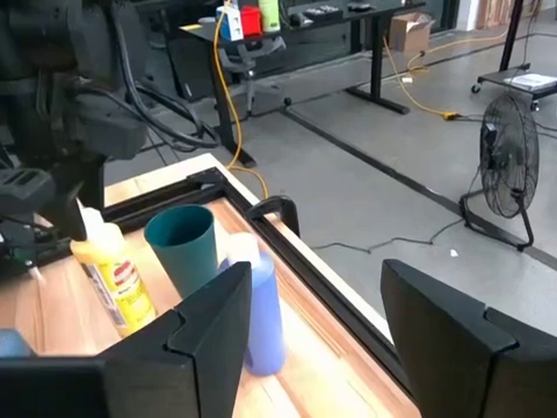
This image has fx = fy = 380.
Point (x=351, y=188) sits 2.20 m from the camera.
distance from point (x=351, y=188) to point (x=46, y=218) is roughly 1.97 m
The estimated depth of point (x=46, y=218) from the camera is 0.34 m.
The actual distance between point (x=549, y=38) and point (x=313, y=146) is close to 3.03 m.
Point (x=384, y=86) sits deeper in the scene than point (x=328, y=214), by 1.47 m.
